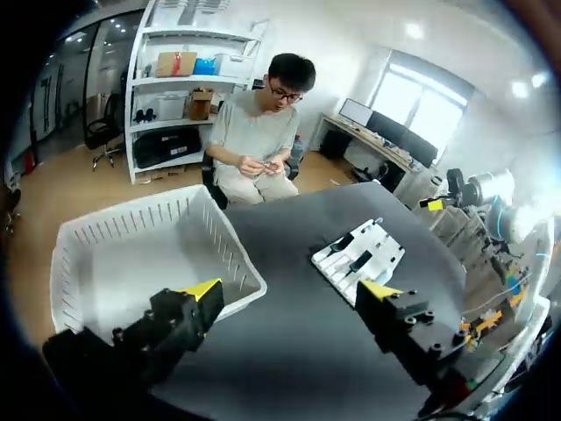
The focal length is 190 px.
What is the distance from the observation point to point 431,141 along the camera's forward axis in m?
2.020

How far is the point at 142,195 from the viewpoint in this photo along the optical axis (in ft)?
4.224

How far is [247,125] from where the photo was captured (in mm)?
823

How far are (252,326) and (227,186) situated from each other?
76.3 centimetres

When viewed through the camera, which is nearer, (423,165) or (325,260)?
(325,260)

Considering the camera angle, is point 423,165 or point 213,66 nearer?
point 213,66

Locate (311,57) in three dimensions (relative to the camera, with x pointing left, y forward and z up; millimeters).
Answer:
(-317, 1841, 2160)

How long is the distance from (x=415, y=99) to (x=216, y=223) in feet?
10.892

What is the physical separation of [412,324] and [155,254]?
0.364 metres

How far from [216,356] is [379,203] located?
0.728 m

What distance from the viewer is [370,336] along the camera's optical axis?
0.265 metres

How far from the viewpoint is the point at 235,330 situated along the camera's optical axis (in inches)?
8.92

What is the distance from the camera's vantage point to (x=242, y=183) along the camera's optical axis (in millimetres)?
906

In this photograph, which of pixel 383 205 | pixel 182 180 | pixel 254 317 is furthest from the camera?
pixel 182 180

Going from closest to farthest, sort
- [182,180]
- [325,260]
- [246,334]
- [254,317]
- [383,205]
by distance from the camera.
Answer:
[246,334] → [254,317] → [325,260] → [383,205] → [182,180]

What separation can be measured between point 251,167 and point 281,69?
418 millimetres

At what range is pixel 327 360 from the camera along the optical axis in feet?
0.725

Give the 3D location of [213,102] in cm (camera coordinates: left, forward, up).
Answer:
(77.1, 152.4, 115.1)

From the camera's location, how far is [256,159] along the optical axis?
96.8 cm

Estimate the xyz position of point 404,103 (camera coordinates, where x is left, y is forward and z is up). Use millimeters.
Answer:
(-1898, 2173, 1809)

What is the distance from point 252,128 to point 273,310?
2.723 feet

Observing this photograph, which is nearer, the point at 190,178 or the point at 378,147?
the point at 190,178

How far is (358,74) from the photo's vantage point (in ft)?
7.646
